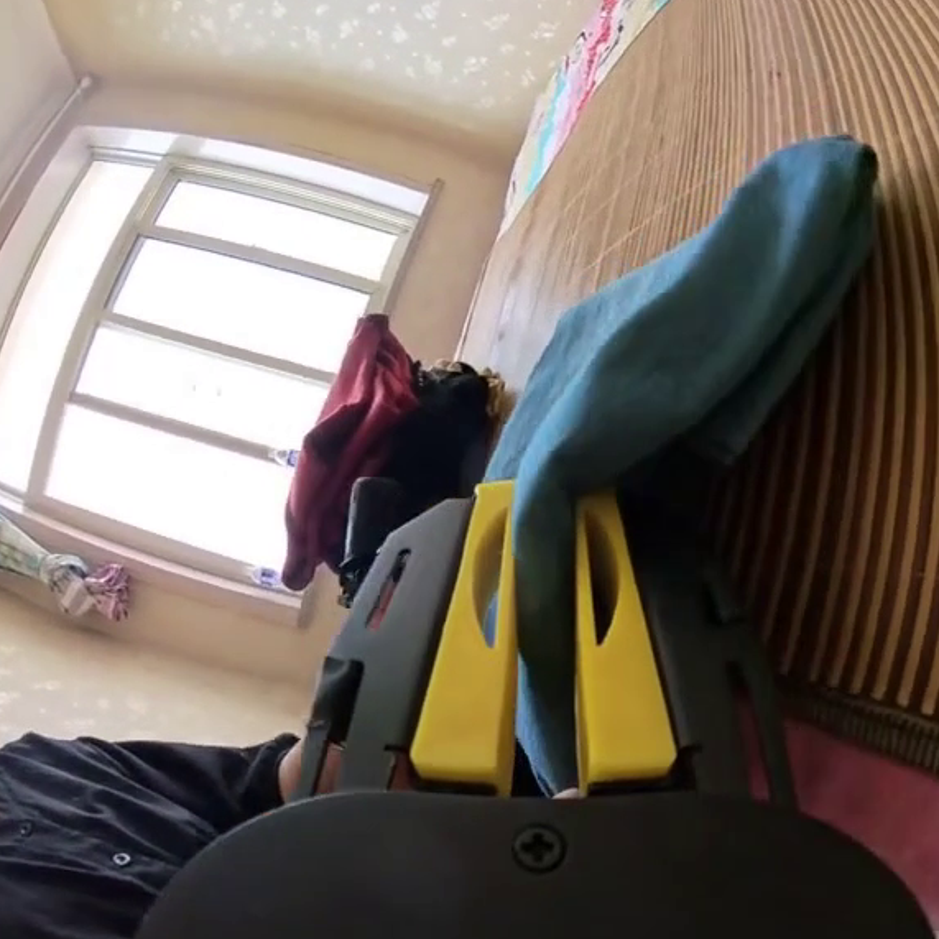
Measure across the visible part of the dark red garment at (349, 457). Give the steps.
Real size ≈ 9.8 cm
Opposite edges: (306, 437), (378, 471)
Size in pixels = √((378 - 306)² + (471 - 437)²) = 80 px
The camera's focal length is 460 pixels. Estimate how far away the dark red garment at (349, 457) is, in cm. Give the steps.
Depth = focal length × real size / size in pixels = 460 × 9.8 / 80 = 56.4 cm
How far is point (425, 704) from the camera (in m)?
0.067
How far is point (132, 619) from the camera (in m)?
1.305
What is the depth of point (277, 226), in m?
1.713
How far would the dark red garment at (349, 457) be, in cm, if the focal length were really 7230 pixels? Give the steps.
Depth = focal length × real size / size in pixels = 7230 × 9.8 / 80 = 885.7 cm
